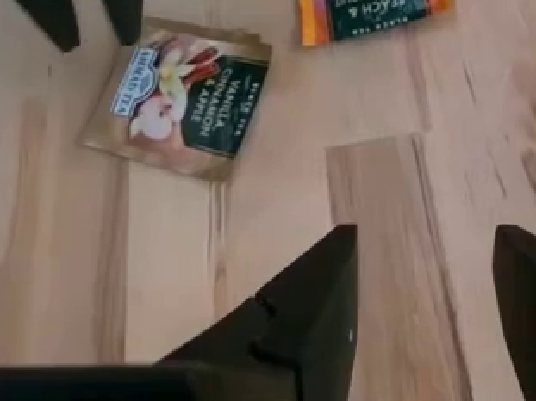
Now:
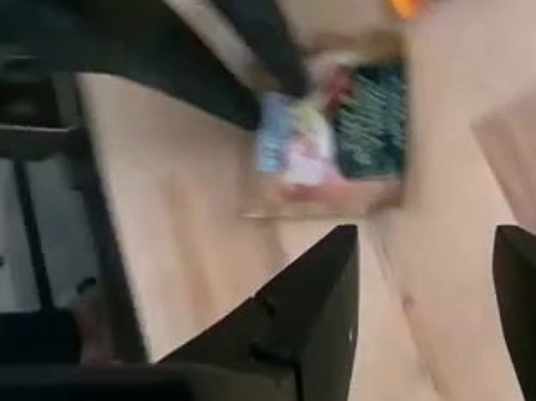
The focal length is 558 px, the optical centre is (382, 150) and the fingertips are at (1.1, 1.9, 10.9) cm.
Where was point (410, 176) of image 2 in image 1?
[242, 160]
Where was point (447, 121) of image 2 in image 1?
[304, 137]
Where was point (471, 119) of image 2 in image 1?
[327, 145]
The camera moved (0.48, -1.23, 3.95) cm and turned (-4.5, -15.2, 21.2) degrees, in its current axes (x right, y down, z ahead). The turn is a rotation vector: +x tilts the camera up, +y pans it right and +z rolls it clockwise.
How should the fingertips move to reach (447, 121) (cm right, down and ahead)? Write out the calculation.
Match in image 1: (304, 137)
Lens distortion: small
Corrected for the turn = (304, 137) rotated by (4.5, 15.2, -21.2) degrees = (442, 96)
Parallax in y = 96 - 121 = -25 px
Pixels from centre = 96 - 150 = -54 px
Depth = (focal length * move down - pixels from centre * move ahead) / parallax = (558 * (-1.23) - (-54) * 3.95) / (-25) = (-686.34 - (-213.3)) / (-25) = -473.04 / (-25) = 18.9 cm
Right of the camera = (x - centre x) * depth / focal length = (447 - 382) * 18.9 / 558 = 2.2 cm
Down from the camera = (y - centre y) * depth / focal length = (121 - 150) * 18.9 / 558 = -1.0 cm
From the fingertips = (right, down, depth) - fingertips = (2.2, -1.0, 18.9) - (1.1, 1.9, 10.9) = (1.1, -2.9, 8.0) cm
Between the fingers? no
